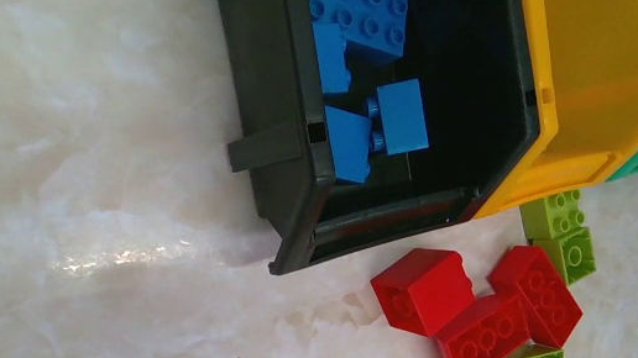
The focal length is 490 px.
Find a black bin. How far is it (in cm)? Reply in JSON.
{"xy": [288, 146], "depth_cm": 17.9}
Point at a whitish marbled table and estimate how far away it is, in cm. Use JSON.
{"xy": [61, 183], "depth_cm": 20.8}
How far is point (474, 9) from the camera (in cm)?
22.4
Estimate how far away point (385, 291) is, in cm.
27.0
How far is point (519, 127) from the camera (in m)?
0.216
